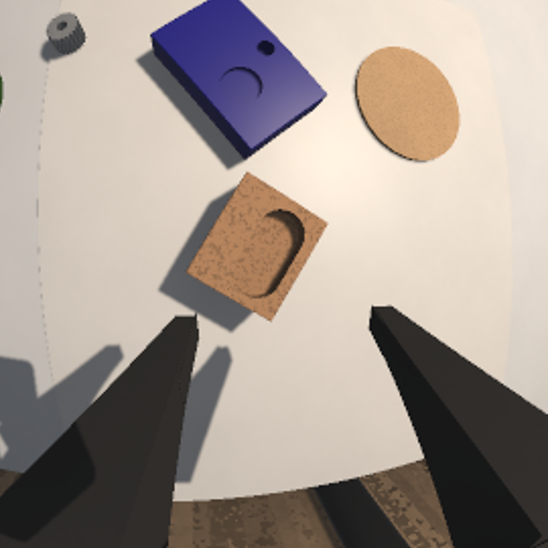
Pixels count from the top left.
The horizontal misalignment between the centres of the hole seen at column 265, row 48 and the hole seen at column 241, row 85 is 32 millimeters.
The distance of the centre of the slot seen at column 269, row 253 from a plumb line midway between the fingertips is 24 millimeters.
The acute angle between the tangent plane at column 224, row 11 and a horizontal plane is 0°.
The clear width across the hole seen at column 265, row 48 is 12 millimeters.
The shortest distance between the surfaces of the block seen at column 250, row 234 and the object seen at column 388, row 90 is 86 millimeters.
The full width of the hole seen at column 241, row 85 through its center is 26 millimeters.
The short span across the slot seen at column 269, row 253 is 26 millimeters.
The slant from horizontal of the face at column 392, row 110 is 0°.
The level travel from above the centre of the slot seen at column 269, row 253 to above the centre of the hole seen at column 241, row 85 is 102 millimeters.
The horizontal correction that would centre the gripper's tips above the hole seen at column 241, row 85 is 123 millimeters.
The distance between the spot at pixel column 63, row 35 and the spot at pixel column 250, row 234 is 184 millimeters.
